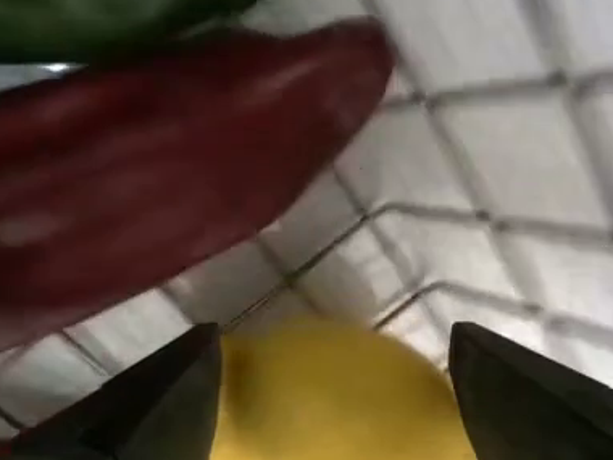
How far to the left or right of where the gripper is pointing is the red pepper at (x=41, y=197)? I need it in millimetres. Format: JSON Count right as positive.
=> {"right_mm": -58}
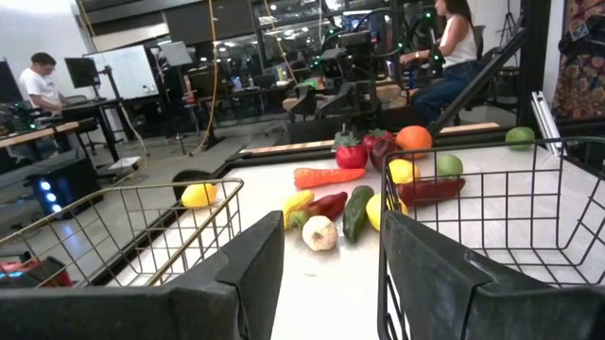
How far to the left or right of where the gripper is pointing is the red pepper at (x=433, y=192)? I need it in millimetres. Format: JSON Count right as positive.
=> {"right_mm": 190}
